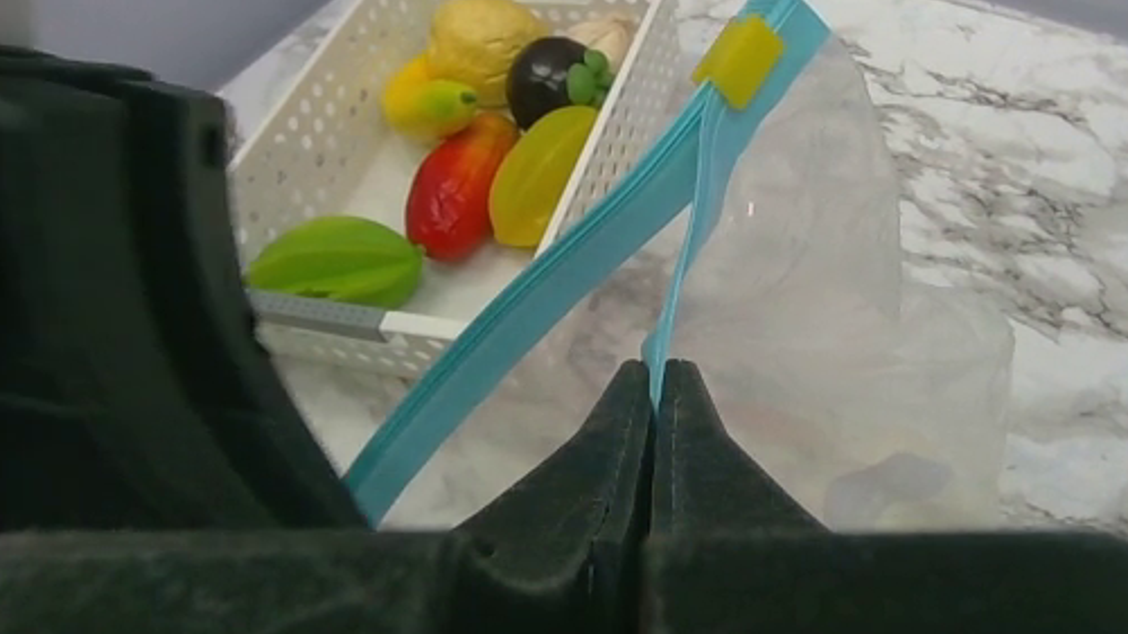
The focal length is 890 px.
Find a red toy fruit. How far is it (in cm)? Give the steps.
Pixel: (450, 222)
Opposite edges: (418, 174), (488, 193)
Size in pixels = sqrt((488 - 418)**2 + (193 - 174)**2) = 73 px
Actual size ~ 4.3 cm
Depth = focal length * actual size / size in pixels = 890 * 4.3 / 73 = 52.4 cm
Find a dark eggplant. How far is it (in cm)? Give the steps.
Pixel: (553, 71)
Opposite edges: (506, 92), (604, 60)
Size in pixels = sqrt((604 - 506)**2 + (92 - 60)**2) = 103 px
Actual size ~ 6.3 cm
Depth = focal length * actual size / size in pixels = 890 * 6.3 / 103 = 54.4 cm
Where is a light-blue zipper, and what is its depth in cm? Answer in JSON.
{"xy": [689, 161], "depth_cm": 15.4}
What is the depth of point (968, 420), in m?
0.419
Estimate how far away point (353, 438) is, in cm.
46.8
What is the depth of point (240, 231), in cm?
49.6
